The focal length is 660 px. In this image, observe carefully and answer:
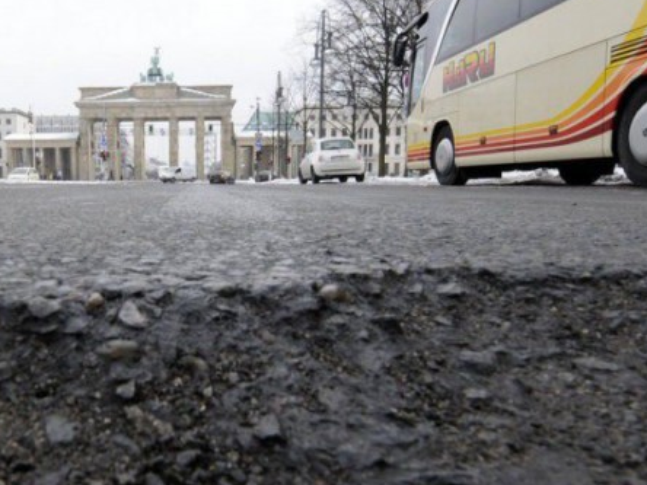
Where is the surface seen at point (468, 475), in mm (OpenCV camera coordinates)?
(175, 283, 797)

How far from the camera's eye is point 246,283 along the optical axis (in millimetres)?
1273

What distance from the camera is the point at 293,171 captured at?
68341 mm

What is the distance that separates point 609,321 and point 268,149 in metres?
78.3

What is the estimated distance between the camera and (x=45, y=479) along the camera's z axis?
0.73m

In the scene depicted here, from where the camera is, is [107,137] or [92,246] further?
[107,137]

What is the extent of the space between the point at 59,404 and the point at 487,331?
0.71 meters

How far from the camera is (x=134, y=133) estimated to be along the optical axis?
7347 cm

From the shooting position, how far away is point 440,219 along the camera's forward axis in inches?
126

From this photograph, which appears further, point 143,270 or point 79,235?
point 79,235

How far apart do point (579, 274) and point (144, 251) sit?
1118 millimetres

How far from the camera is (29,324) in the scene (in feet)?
3.27

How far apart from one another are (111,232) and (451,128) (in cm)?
1015

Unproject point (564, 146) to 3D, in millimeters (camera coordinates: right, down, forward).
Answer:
(3107, -1236, 8720)

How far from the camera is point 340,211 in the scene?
386cm

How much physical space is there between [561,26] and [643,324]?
8354mm

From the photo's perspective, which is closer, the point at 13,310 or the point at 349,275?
the point at 13,310

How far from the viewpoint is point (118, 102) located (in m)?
72.5

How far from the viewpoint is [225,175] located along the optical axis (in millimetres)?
42944

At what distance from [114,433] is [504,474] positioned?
1.60ft

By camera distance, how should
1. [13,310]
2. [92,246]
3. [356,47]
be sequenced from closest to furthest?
1. [13,310]
2. [92,246]
3. [356,47]

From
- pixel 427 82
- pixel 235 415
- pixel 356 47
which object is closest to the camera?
pixel 235 415

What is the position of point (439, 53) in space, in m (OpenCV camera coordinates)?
(2.09, -3.43, 12.21)
